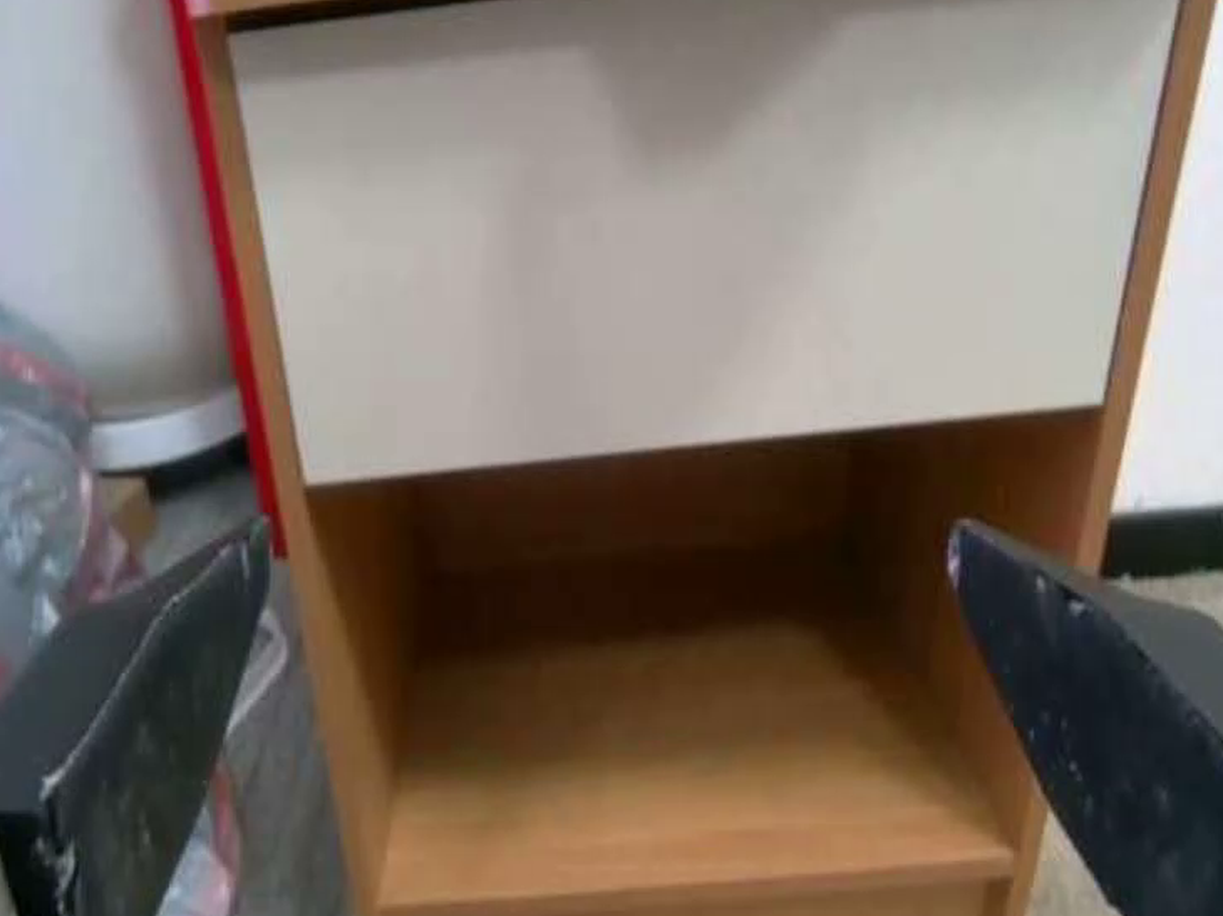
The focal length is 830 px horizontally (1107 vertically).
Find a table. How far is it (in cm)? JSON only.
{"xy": [701, 307], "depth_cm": 34.2}
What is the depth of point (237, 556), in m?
0.111
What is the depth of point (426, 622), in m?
0.681
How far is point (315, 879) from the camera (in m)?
0.590
